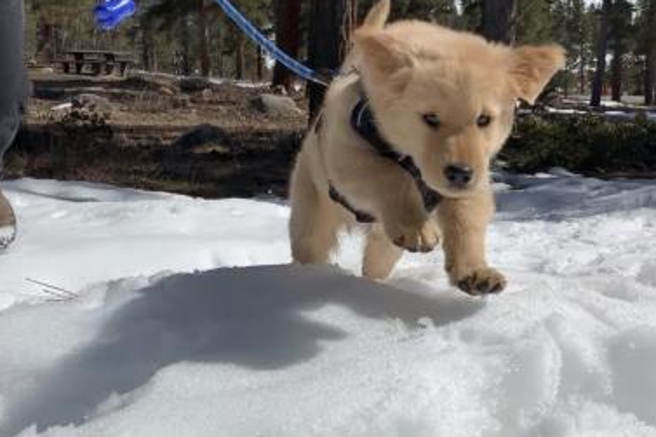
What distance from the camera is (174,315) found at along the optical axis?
2.24 meters

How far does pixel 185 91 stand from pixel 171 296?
617 inches

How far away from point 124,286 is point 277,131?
8.11 metres

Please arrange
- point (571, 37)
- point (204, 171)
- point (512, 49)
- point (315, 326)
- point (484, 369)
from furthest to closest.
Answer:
point (571, 37) > point (204, 171) > point (512, 49) > point (315, 326) > point (484, 369)

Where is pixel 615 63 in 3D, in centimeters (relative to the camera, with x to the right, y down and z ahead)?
(1293, -698, 3714)

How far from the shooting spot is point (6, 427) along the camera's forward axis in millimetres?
1734

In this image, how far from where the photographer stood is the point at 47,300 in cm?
266

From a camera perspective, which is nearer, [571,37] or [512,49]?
[512,49]

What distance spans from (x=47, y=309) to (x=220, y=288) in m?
0.46

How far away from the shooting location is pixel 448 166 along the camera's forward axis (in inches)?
85.8

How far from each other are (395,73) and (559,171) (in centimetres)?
537

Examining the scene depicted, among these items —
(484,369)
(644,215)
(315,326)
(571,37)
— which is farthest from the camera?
(571,37)

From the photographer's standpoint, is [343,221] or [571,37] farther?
[571,37]

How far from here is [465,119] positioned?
227 centimetres

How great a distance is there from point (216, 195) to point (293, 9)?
37.8ft

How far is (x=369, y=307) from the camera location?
2.32 metres

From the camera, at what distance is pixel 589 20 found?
42454 millimetres

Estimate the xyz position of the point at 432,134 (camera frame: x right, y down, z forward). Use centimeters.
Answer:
(29, -23, 228)

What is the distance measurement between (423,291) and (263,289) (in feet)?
1.59

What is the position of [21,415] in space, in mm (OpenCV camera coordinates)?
(-625, 402, 1759)

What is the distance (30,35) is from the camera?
32027 millimetres

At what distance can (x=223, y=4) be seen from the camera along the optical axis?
12.8 feet

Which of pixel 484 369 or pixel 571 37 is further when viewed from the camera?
pixel 571 37
